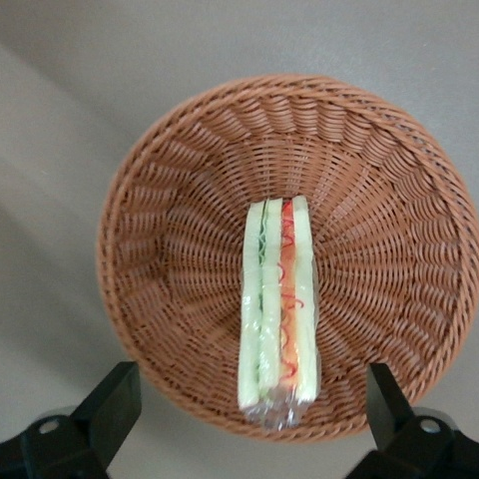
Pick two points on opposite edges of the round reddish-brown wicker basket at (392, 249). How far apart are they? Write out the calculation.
Physical size ≈ 28.7 cm
Edge pixels: (131, 354), (448, 160)
Apparent size = √((448 − 131)² + (354 − 160)²) = 372 px
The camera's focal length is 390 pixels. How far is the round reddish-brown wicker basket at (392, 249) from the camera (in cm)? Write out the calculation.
Distance = focal length × physical size ÷ apparent size = 390 × 28.7 ÷ 372 = 30.1 cm
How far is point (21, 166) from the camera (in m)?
0.343
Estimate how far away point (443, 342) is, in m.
0.298
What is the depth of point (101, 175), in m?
0.339
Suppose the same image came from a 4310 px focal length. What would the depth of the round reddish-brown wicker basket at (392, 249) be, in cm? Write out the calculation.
Distance = focal length × physical size ÷ apparent size = 4310 × 28.7 ÷ 372 = 332.5 cm
